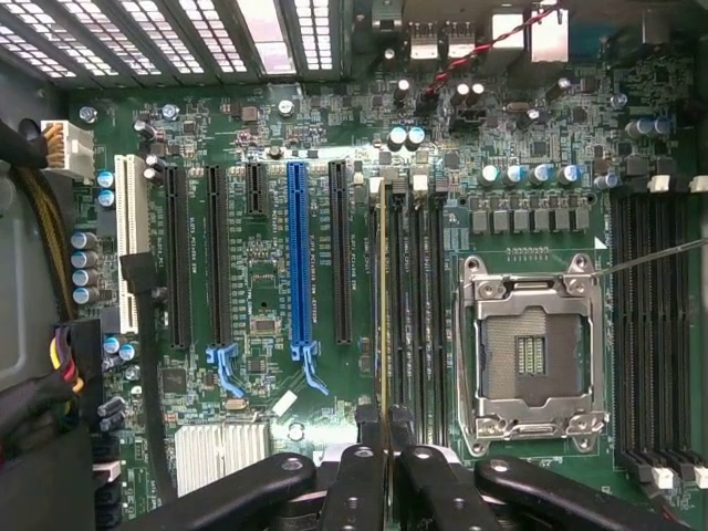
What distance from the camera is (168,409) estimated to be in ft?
0.740

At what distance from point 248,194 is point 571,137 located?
16.9 cm

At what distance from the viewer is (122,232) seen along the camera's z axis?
0.685 ft

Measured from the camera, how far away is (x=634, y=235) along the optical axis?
224 mm

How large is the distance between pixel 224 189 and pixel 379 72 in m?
0.100

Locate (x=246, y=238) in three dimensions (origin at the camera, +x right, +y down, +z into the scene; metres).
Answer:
(-0.055, -0.017, 0.225)

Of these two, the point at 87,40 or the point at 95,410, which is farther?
the point at 95,410

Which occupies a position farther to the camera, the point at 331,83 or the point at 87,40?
the point at 331,83

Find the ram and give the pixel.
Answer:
(383,288)

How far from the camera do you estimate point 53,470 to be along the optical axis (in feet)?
0.581

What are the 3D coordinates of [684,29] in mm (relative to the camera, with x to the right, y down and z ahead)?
(167, -122, 217)

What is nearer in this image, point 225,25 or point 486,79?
point 225,25

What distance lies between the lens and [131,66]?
201mm

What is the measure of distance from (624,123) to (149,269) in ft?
0.829

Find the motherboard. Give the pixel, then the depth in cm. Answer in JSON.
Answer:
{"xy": [266, 303], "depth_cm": 22.5}

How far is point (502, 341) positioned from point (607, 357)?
0.191ft

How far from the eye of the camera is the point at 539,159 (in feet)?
0.742

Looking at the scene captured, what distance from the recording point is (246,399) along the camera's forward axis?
8.88 inches

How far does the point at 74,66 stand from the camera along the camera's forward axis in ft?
0.654
